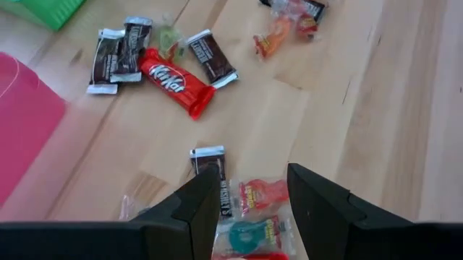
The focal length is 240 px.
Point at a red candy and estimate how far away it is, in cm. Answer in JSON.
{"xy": [190, 92], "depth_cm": 23.6}
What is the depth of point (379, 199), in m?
0.210
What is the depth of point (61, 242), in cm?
3.6
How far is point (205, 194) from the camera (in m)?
0.074
